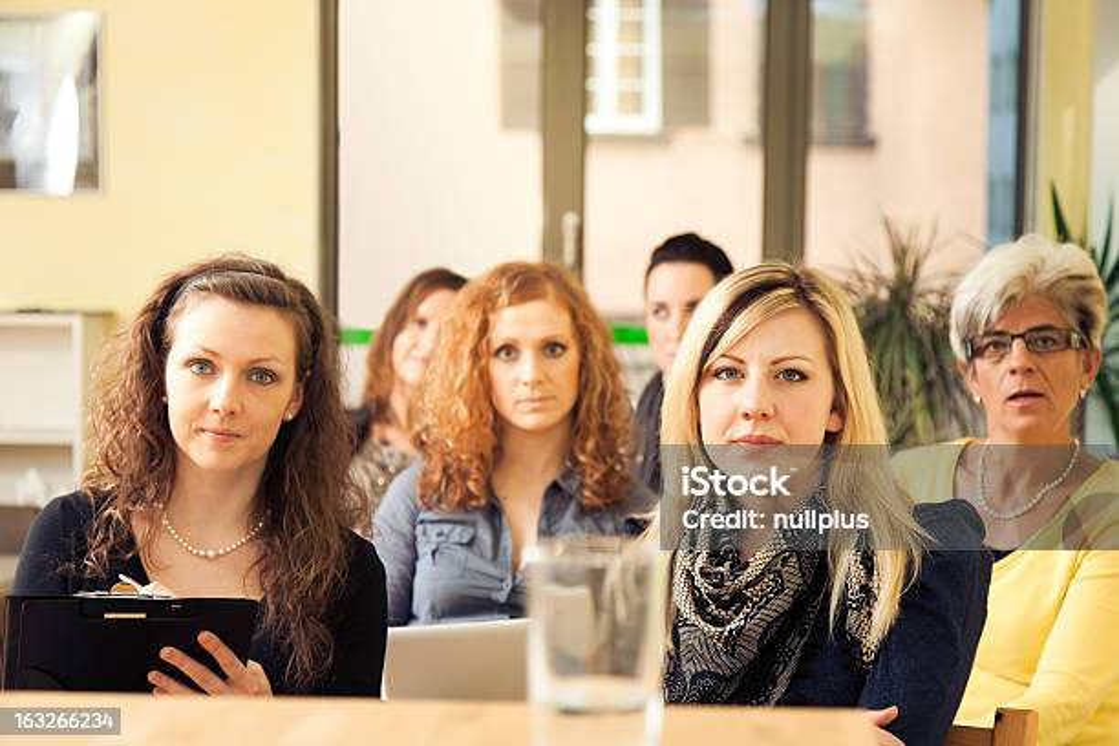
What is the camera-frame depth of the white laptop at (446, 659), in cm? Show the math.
Opposite edges: (384, 661), (527, 661)
True span across the view: about 12.9 cm
Apparent span = 527 - 384 = 143 px
Focal length: about 2840 px
Distance from the camera = focal length * true span / apparent span = 2840 * 12.9 / 143 = 256.2 cm
